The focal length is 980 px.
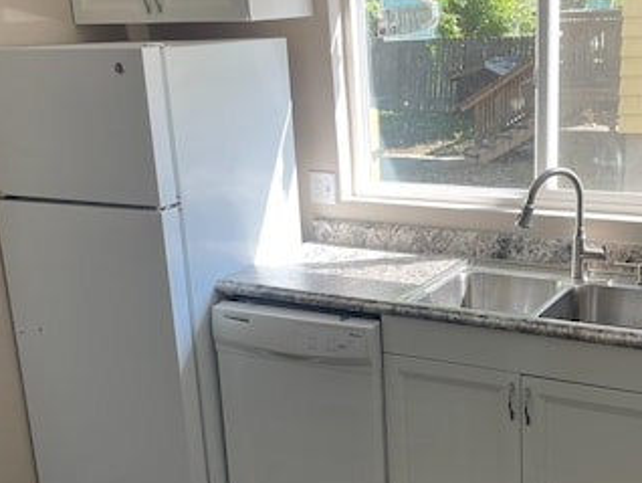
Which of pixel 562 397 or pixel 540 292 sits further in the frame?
pixel 540 292

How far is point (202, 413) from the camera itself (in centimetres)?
311

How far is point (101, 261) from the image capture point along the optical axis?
3.04 m

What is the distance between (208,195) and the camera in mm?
3064

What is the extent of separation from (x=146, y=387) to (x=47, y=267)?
0.49m

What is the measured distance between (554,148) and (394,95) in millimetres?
607

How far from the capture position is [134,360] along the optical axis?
3084 millimetres

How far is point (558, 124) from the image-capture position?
3.12 metres

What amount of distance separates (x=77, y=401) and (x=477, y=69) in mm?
1692

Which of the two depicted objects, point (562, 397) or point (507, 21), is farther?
point (507, 21)

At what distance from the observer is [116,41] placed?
144 inches

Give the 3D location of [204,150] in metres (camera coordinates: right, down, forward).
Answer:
(-0.35, -0.27, 3.03)

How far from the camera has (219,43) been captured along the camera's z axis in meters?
3.09

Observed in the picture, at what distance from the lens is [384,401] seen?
2.87 m

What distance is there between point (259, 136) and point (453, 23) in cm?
74

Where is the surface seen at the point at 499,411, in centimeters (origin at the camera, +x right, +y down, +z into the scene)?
(50, 47, 268)

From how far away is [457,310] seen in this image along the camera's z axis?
269 cm

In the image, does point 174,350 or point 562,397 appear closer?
point 562,397

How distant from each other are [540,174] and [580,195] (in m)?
0.15

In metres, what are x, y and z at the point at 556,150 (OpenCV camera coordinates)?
(0.76, -0.29, 3.14)

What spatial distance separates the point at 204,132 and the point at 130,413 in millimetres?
915
